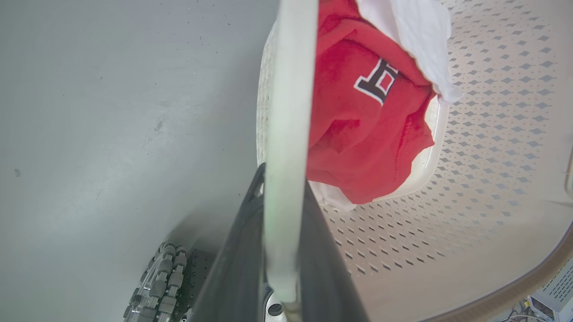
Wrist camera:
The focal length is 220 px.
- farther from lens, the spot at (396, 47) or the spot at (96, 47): The spot at (96, 47)
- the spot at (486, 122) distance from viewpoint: 264 mm
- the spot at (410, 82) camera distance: 187 mm
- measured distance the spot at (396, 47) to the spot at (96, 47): 465 mm
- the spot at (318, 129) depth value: 157 mm
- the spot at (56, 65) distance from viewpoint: 354 mm
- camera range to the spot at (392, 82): 175 mm
